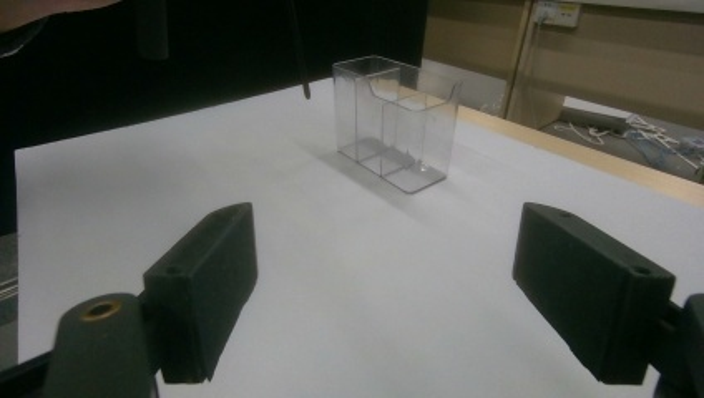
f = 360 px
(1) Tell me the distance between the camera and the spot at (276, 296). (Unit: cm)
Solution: 25.3 centimetres
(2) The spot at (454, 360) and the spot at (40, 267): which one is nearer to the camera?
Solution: The spot at (454, 360)
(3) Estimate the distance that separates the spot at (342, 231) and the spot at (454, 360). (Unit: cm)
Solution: 13.7 centimetres
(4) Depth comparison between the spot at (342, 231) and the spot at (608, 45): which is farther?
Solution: The spot at (608, 45)
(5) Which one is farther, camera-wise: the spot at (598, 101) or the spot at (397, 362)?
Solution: The spot at (598, 101)
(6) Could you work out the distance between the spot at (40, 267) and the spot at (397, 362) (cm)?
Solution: 28.0 centimetres
